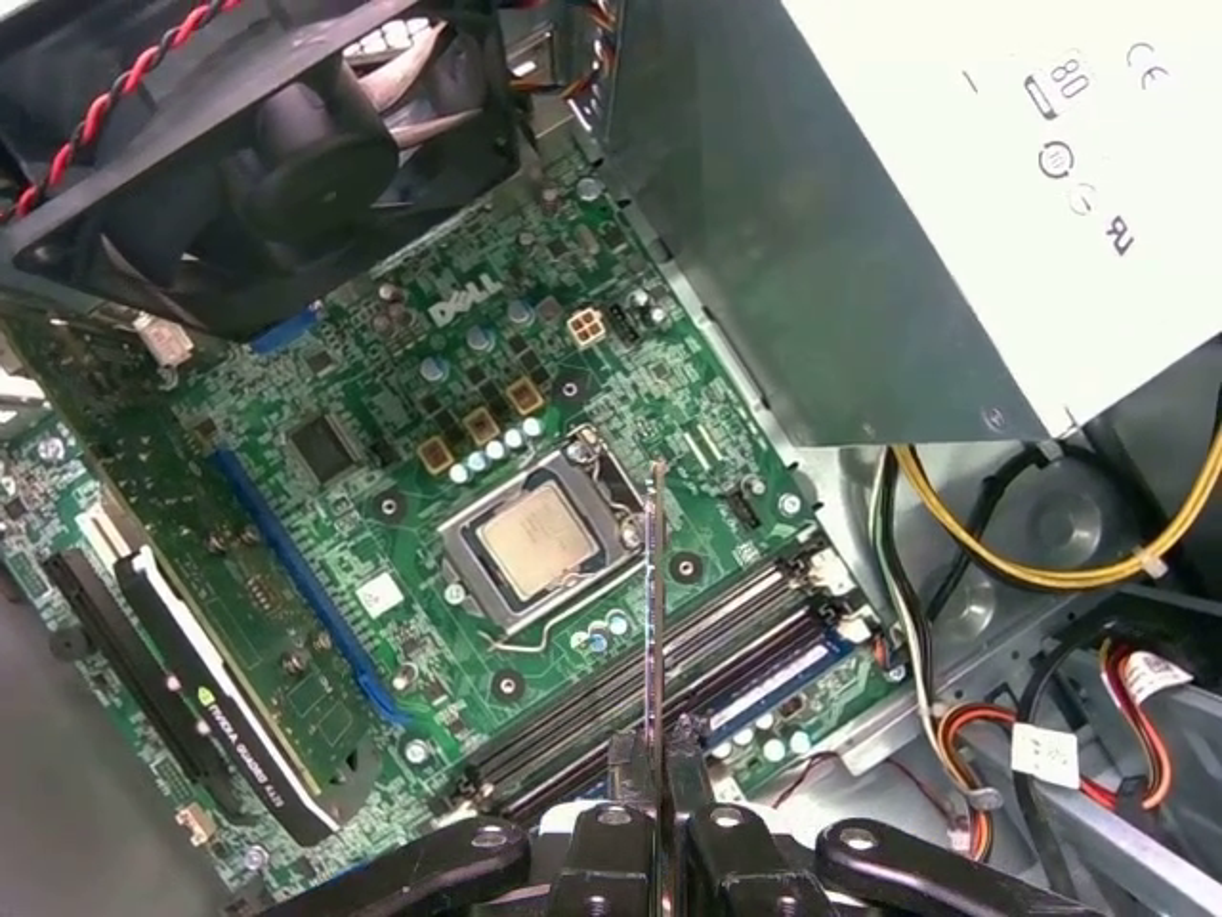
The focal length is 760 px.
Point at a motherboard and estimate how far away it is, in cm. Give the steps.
Pixel: (333, 553)
Endpoints: (62, 658), (762, 434)
Apparent span = √((762 − 62)² + (658 − 434)²) = 735 px
Physical span ≈ 25.0 cm
Depth = focal length × physical span ÷ apparent span = 760 × 25.0 ÷ 735 = 25.9 cm
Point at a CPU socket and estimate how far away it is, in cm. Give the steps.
Pixel: (541, 545)
Endpoints: (468, 595), (630, 483)
Apparent span = √((630 − 468)² + (595 − 483)²) = 197 px
Physical span ≈ 6.8 cm
Depth = focal length × physical span ÷ apparent span = 760 × 6.8 ÷ 197 = 26.2 cm
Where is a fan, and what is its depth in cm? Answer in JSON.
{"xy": [264, 170], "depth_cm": 14.9}
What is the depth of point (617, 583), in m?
0.27
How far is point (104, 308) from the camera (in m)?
0.22
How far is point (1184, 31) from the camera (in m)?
0.13
